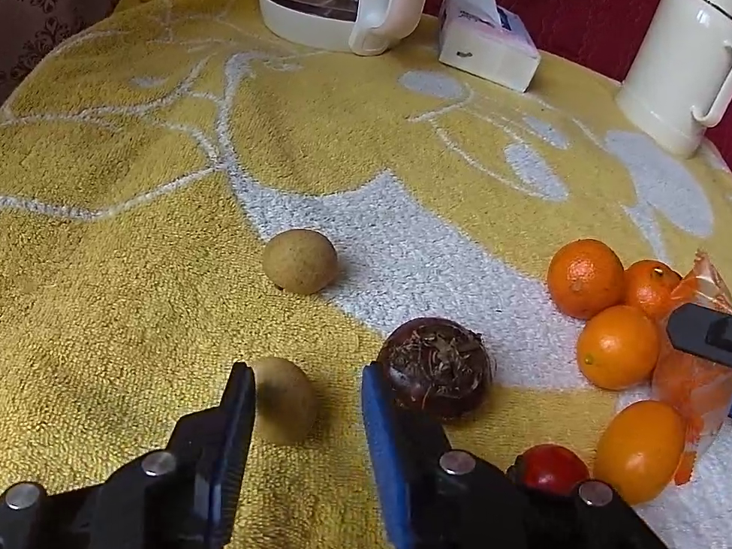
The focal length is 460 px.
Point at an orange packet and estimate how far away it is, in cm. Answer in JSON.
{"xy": [685, 384], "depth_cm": 13.3}
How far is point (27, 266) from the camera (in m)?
0.17
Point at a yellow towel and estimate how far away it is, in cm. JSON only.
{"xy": [76, 299], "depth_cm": 16.2}
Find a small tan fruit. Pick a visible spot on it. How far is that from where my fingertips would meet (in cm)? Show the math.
Where the fingertips would meet: pixel (306, 378), depth ≈ 13.1 cm
Small tan fruit: pixel (297, 258), depth ≈ 17.4 cm
Forward = object depth - fingertip depth = 17.4 - 13.1 = 4.3 cm
Right of the fingertips ≈ -0.3 cm
Down from the fingertips ≈ -3.4 cm
Distance = sqrt(forward^2 + right^2 + down^2) = sqrt(4.3^2 + (-0.3)^2 + (-3.4)^2) = 5.5 cm
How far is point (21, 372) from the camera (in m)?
0.13
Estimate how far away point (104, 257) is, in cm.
17.9
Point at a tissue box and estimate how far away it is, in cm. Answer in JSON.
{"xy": [485, 41], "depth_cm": 36.3}
